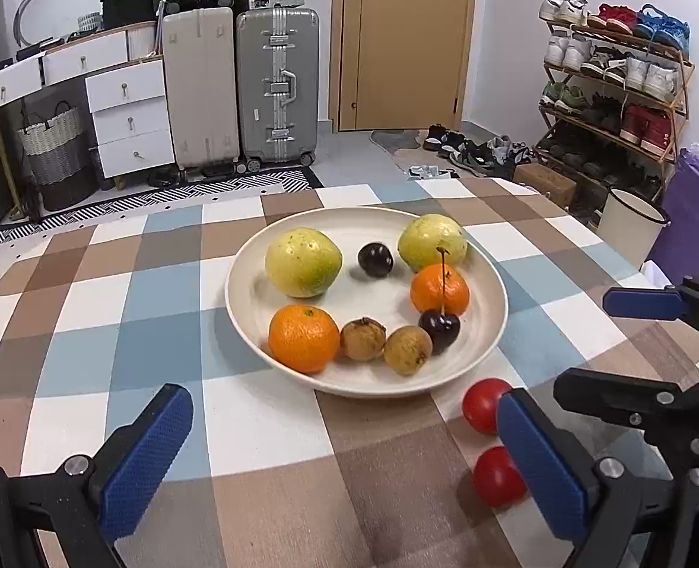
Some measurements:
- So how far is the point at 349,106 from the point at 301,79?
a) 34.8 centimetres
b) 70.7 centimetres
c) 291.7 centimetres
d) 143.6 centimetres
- b
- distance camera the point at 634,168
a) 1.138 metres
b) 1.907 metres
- a
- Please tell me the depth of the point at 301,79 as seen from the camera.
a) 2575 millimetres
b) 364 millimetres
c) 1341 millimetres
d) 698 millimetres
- c
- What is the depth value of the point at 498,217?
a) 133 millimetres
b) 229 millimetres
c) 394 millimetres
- c
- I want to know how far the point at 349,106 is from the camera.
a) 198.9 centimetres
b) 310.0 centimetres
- a
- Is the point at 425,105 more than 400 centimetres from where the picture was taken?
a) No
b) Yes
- a
